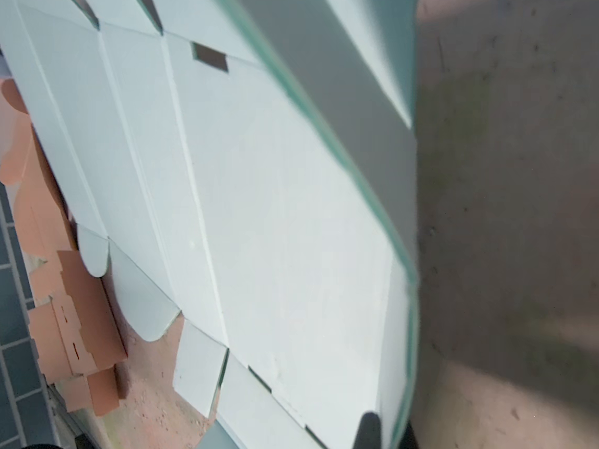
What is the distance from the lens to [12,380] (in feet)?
2.46

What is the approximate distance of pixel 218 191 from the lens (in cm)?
15.0

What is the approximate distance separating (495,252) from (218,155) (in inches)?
4.00

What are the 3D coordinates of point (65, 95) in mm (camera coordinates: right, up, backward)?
(-127, 68, -237)

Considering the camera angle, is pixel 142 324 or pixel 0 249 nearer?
pixel 142 324

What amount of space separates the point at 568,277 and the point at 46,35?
0.26 meters

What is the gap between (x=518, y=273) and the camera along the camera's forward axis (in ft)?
0.28

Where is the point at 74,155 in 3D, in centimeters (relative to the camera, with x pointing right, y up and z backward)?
(-14.5, 4.3, -28.0)

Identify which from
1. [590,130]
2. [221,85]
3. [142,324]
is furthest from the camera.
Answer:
[142,324]

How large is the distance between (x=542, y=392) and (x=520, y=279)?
30 millimetres

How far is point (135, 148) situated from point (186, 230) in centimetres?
4.5

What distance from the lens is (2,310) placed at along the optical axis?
2.418 ft

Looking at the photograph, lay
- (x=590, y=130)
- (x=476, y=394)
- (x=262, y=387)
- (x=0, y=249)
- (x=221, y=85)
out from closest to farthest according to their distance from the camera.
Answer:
1. (x=590, y=130)
2. (x=476, y=394)
3. (x=221, y=85)
4. (x=262, y=387)
5. (x=0, y=249)

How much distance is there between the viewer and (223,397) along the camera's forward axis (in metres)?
0.22

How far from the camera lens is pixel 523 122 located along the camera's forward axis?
78mm

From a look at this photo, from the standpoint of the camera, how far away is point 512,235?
3.33 inches

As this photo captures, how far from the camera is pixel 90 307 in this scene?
1.162 feet

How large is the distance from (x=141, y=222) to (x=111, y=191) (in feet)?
0.12

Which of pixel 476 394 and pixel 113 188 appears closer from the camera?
pixel 476 394

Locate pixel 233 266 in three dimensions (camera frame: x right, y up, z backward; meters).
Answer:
(-0.026, -0.017, -0.163)

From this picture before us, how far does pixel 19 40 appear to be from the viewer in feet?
0.85

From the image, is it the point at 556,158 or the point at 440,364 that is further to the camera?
the point at 440,364
